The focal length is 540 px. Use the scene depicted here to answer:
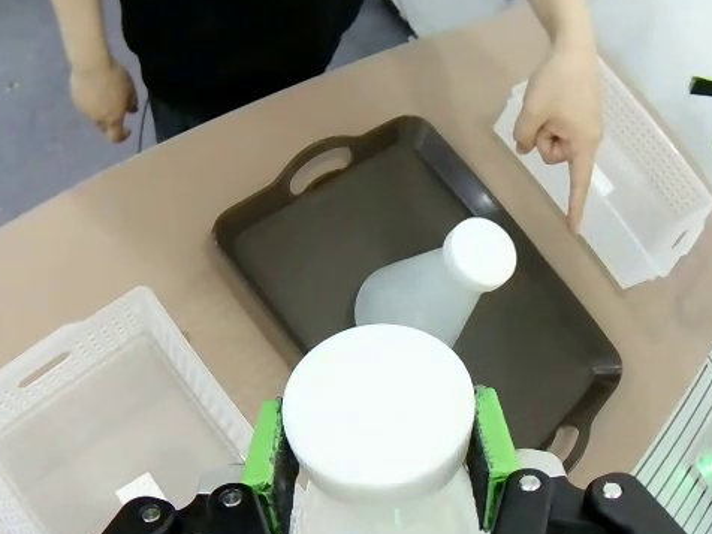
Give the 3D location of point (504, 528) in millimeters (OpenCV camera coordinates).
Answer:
(27, 48, 89)

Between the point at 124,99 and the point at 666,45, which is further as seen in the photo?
the point at 666,45

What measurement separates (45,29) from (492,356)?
166.9cm

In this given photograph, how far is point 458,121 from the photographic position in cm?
65.4

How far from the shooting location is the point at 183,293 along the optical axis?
481mm

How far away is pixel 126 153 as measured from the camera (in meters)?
1.35

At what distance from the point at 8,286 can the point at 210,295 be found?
0.20 metres

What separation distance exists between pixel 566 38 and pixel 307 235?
0.30 metres

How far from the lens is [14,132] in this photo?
1.27 m

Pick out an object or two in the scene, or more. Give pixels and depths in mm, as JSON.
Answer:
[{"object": "flask", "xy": [437, 287], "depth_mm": 400}]

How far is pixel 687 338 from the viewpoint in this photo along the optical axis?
0.65m

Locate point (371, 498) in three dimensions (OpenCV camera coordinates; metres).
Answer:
(0.004, 0.055, 0.120)

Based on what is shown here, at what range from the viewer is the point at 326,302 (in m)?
0.51

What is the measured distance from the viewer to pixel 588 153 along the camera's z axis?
415mm

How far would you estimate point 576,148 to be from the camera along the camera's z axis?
0.42m

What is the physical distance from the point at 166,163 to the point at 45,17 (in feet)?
4.66

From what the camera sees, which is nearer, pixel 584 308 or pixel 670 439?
pixel 584 308

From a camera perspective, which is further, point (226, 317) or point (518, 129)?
point (226, 317)
